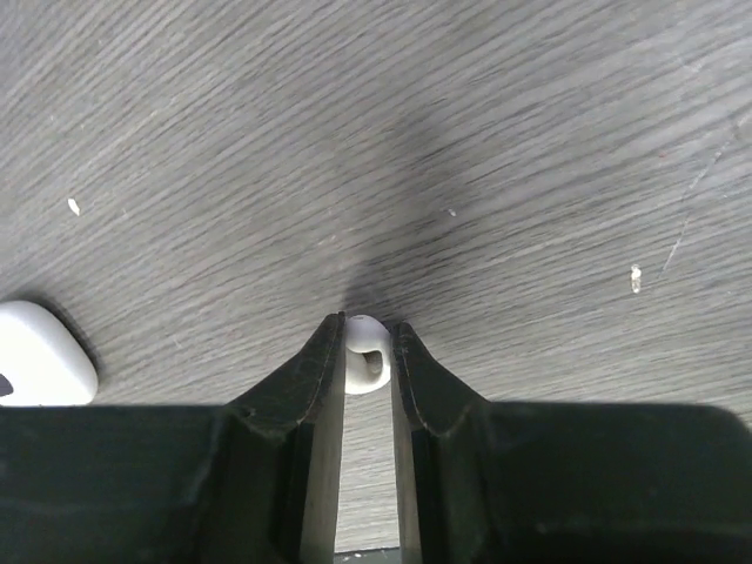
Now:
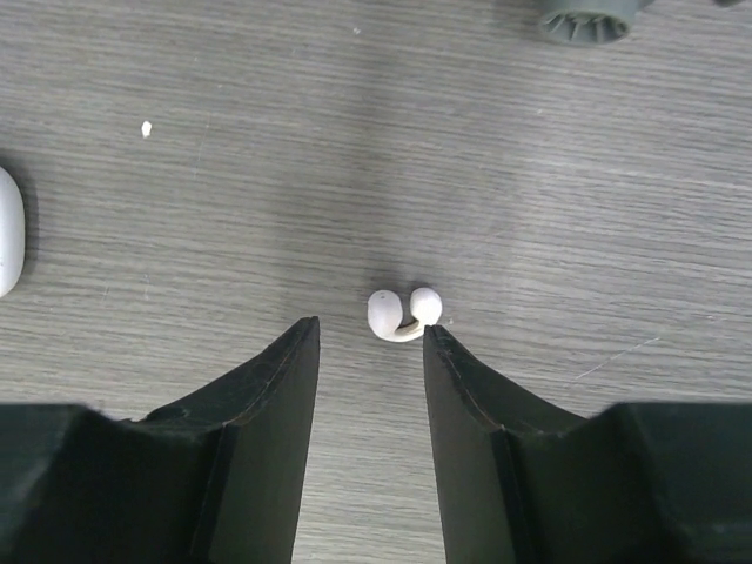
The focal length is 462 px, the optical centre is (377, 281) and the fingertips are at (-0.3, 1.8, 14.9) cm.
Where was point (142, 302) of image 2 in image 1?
[180, 352]
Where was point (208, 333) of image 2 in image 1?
[242, 353]
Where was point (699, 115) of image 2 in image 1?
out of view
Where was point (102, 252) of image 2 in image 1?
[127, 326]
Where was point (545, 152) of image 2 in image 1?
out of view
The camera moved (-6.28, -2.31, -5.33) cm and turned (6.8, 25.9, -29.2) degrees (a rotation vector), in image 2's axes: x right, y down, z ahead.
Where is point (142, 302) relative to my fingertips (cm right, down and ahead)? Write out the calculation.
Same point in image 1: (180, 352)
Lens distortion: small
Corrected for the turn = (180, 352) rotated by (-6.8, -25.9, 29.2) degrees = (-184, 228)
Parallax in x = -184 - 142 = -326 px
Pixels from centre = -184 - 377 = -561 px
Depth = (focal length × move right - pixels from centre × move ahead) / parallax = (462 × (-6.28) - (-561) × (-5.33)) / (-326) = (-2901.36 - 2990.13) / (-326) = -5891.49 / (-326) = 18.1 cm
Right of the camera = (x - centre x) × depth / focal length = (142 - 377) × 18.1 / 462 = -9.2 cm
Down from the camera = (y - centre y) × depth / focal length = (302 - 281) × 18.1 / 462 = 0.8 cm
From the fingertips = (right, down, depth) - fingertips = (-9.2, 0.8, 18.1) - (-0.3, 1.8, 14.9) = (-8.9, -1.0, 3.2) cm
Between the fingers? no
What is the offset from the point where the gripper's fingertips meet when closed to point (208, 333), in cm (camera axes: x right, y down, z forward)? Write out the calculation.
Same point in image 1: (242, 353)
Lens distortion: small
Corrected for the turn = (242, 353) rotated by (-6.8, -25.9, 29.2) degrees = (-82, 274)
Parallax in x = -82 - 208 = -290 px
Pixels from centre = -82 - 377 = -459 px
Depth = (focal length × move right - pixels from centre × move ahead) / parallax = (462 × (-6.28) - (-459) × (-5.33)) / (-290) = (-2901.36 - 2446.47) / (-290) = -5347.83 / (-290) = 18.4 cm
Right of the camera = (x - centre x) × depth / focal length = (208 - 377) × 18.4 / 462 = -6.7 cm
Down from the camera = (y - centre y) × depth / focal length = (333 - 281) × 18.4 / 462 = 2.1 cm
From the fingertips = (right, down, depth) - fingertips = (-6.7, 2.1, 18.4) - (-0.3, 1.8, 14.9) = (-6.4, 0.3, 3.5) cm
Between the fingers? no
